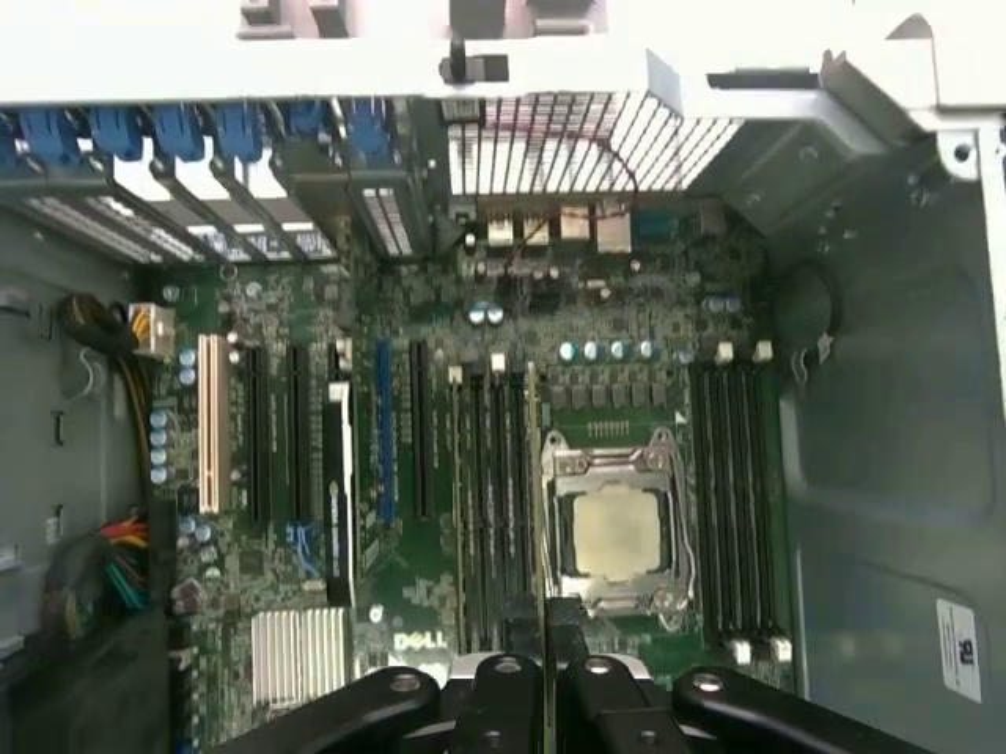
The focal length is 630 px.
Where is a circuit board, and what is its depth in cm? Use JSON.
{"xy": [428, 369], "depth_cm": 31.6}
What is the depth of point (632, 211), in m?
0.31
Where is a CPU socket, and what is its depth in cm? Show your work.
Location: (620, 550)
Edge pixels: (613, 450), (624, 615)
Apparent span = √((624 − 613)² + (615 − 450)²) = 165 px
Real span ≈ 8.2 cm
Distance from the camera = focal length × real span / apparent span = 630 × 8.2 / 165 = 31.3 cm
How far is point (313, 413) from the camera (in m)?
0.31
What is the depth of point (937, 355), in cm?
21.8
